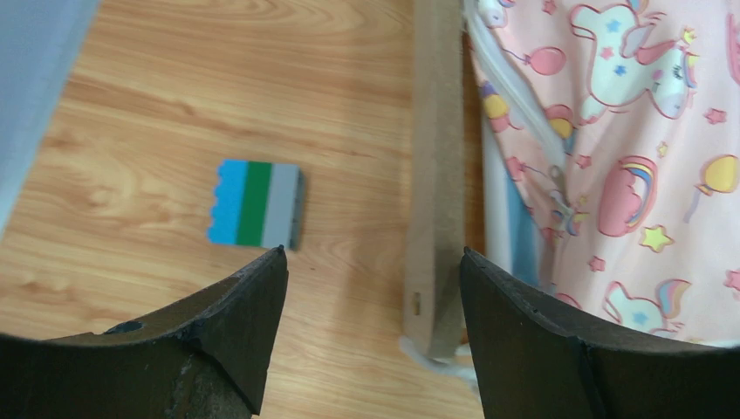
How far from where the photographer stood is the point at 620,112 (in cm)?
15.7

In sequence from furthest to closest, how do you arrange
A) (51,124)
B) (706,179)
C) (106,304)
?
(51,124), (106,304), (706,179)

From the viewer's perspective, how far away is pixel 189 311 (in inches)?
3.34

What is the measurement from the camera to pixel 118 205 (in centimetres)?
30.6

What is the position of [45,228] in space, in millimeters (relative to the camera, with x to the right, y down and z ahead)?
(-268, 12, 302)

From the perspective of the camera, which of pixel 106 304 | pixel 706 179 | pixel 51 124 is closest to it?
pixel 706 179

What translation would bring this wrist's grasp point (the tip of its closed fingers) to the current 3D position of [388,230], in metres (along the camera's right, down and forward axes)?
(0.011, -0.003, 0.155)

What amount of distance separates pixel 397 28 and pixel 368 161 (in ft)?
0.426

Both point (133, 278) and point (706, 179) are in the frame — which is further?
point (133, 278)

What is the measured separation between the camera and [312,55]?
334 millimetres

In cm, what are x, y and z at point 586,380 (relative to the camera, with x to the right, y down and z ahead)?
(3.4, 2.7, 6.1)

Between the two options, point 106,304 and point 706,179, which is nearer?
point 706,179

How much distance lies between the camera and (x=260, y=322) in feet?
0.374

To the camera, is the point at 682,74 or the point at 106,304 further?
the point at 106,304

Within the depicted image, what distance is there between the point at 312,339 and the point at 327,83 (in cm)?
21.4

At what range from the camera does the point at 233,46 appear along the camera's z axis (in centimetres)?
33.5

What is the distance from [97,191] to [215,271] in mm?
122

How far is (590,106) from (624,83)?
1.5cm

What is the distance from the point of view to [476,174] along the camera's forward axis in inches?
12.03

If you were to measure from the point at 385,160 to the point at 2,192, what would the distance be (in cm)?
31.9

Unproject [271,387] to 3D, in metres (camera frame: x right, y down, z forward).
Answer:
(-0.079, 0.130, 0.281)

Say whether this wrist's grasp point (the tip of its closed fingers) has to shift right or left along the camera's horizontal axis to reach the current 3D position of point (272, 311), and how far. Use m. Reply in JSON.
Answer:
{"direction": "left", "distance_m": 0.034}

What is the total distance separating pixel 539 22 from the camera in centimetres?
17.2

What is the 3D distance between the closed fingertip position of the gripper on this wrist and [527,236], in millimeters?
92

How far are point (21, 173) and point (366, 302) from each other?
308 millimetres

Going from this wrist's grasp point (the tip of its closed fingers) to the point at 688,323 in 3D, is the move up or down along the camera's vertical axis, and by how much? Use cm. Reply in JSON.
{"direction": "down", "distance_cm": 2.7}

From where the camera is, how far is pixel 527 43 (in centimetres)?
17.7
